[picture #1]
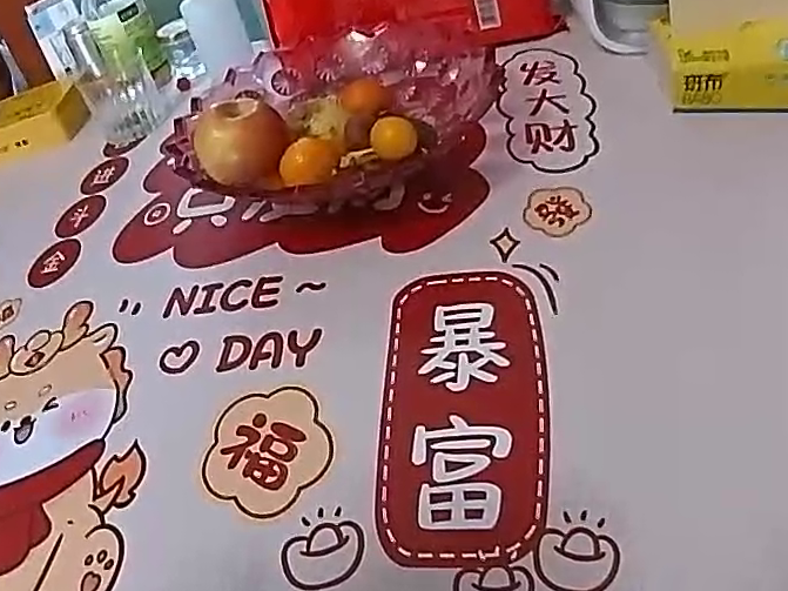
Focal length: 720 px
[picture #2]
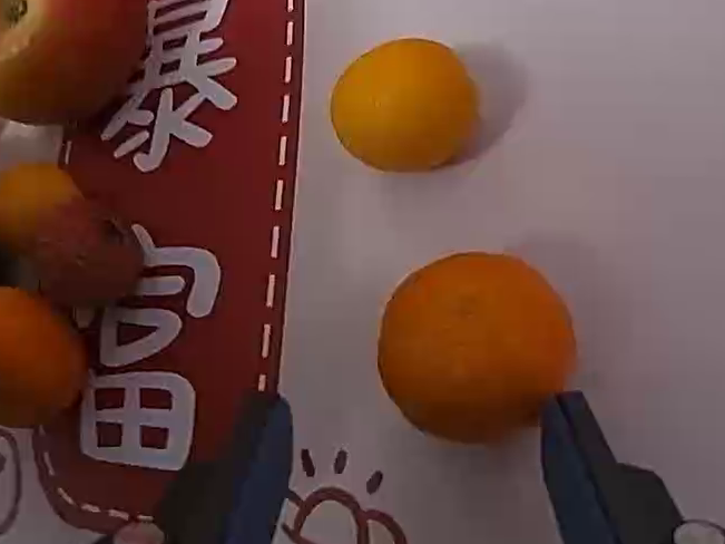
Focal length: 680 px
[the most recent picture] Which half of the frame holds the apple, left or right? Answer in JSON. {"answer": "left"}
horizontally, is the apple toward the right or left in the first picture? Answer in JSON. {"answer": "left"}
